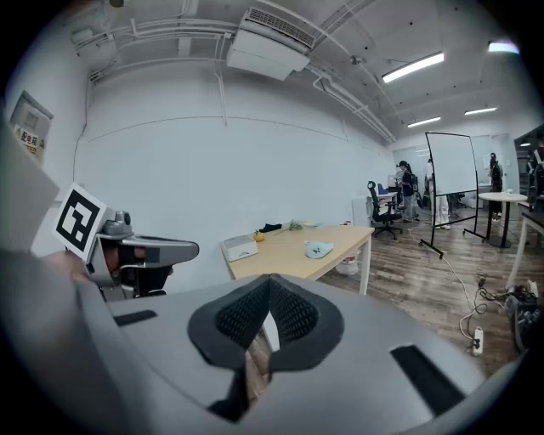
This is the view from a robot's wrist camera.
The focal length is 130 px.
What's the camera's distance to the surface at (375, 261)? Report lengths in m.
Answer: roughly 1.50 metres
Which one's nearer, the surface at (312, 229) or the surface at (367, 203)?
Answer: the surface at (312, 229)
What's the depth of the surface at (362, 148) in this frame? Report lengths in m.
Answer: roughly 2.85 metres
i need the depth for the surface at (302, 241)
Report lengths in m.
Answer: roughly 0.90 metres
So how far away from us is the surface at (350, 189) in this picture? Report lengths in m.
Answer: roughly 2.44 metres
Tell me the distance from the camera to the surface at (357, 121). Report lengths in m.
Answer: roughly 2.85 metres
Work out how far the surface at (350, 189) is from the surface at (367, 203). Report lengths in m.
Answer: roughly 0.47 metres
